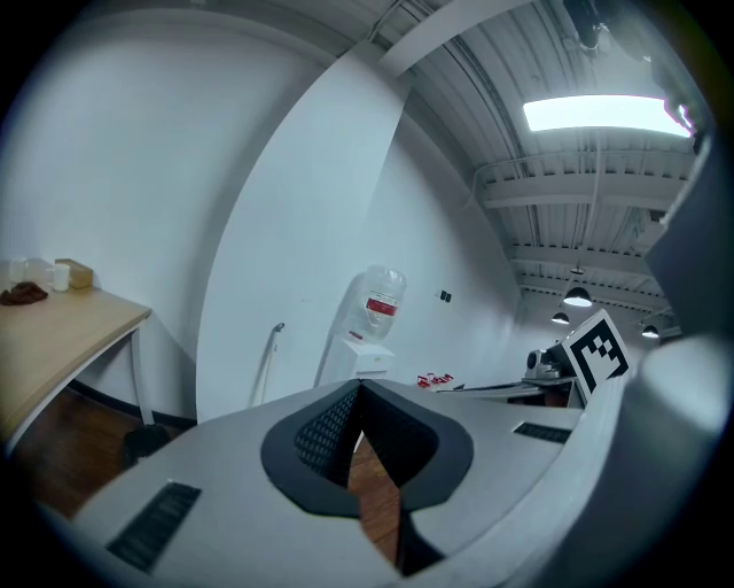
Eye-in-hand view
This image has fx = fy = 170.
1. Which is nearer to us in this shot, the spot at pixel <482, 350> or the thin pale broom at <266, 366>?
The thin pale broom at <266, 366>
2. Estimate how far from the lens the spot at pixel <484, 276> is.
2.44 m
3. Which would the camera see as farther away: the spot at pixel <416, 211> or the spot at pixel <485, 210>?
The spot at pixel <485, 210>
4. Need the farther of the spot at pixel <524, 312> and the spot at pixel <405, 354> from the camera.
The spot at pixel <524, 312>
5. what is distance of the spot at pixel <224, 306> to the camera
0.53 m
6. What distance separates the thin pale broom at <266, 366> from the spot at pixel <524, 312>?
6.99 m
